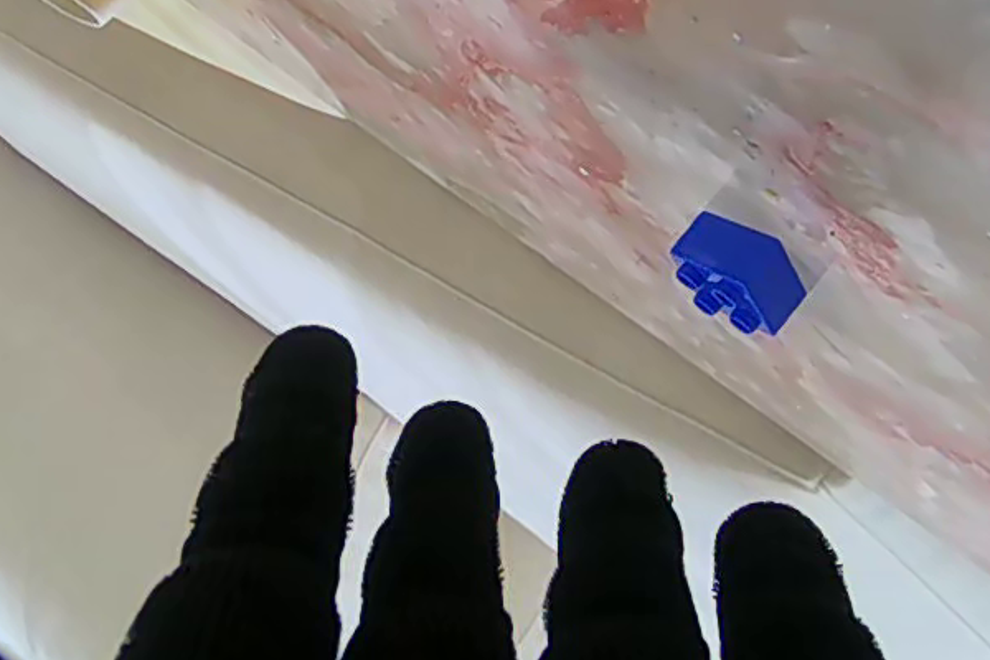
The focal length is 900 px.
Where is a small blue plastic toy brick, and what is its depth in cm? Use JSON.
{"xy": [738, 274], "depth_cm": 28.0}
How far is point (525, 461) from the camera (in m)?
0.493
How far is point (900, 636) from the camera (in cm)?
40.7
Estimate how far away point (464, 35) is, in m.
0.318
